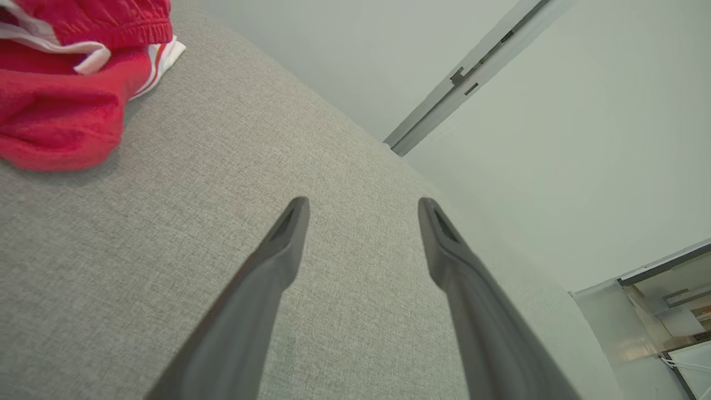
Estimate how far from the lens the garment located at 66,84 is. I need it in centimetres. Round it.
about 13 centimetres
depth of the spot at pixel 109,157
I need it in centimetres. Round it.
about 16 centimetres
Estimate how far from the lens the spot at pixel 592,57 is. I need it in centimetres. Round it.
about 55 centimetres
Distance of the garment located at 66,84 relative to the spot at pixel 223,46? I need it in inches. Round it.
about 8 inches
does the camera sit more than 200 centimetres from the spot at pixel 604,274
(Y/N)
N
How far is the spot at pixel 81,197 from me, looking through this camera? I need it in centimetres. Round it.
about 14 centimetres
